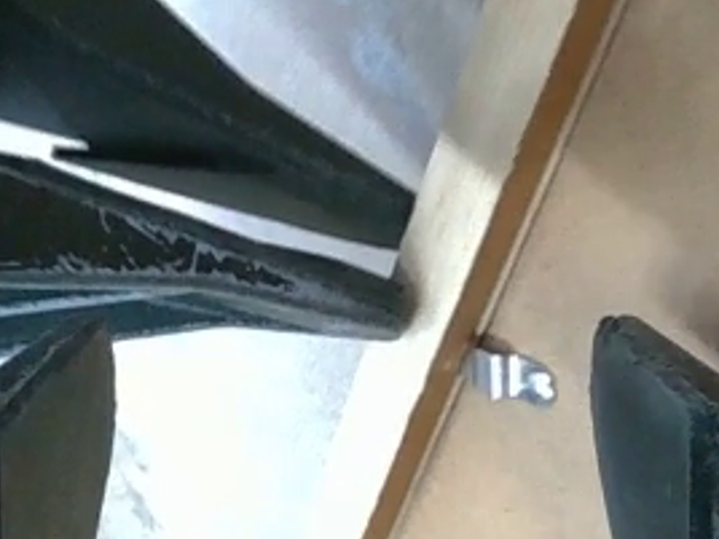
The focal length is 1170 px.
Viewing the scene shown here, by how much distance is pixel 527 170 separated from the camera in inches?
6.54

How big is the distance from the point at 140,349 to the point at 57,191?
0.193 m

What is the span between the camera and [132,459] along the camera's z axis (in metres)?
0.363

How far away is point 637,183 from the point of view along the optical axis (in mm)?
158

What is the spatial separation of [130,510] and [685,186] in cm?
26.9

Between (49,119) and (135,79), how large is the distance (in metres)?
0.023

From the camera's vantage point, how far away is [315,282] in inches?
6.83

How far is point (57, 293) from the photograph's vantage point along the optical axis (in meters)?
0.167

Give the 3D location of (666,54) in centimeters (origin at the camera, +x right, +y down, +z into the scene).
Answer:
(3.9, -2.8, 14.9)

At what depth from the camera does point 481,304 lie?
0.186 meters

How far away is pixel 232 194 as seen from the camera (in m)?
0.181

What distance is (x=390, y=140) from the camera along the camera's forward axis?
21.7cm

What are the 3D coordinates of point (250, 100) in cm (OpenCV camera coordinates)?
(-1.6, -2.4, 16.6)

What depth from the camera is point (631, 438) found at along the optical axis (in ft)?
0.422

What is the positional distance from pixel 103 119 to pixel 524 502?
0.304ft

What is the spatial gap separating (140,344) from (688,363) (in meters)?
0.233

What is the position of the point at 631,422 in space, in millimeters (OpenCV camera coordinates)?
(30, 17, 129)

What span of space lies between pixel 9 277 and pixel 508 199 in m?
0.070
